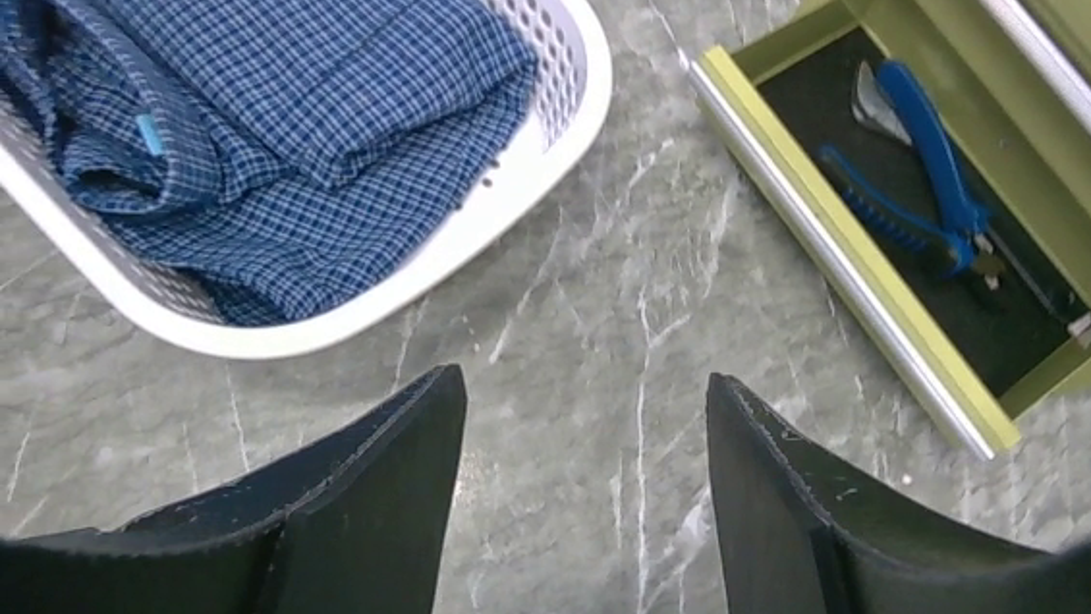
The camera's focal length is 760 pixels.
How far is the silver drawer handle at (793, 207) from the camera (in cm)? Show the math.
True size: about 23.7 cm
Edges: (690, 70), (982, 459)
Size in pixels = sqrt((982 - 690)^2 + (459 - 70)^2) = 486 px
Distance = focal length * true size / size in pixels = 760 * 23.7 / 486 = 37.1 cm
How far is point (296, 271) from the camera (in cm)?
34.4
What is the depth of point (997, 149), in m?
0.436
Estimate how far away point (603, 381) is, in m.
0.393
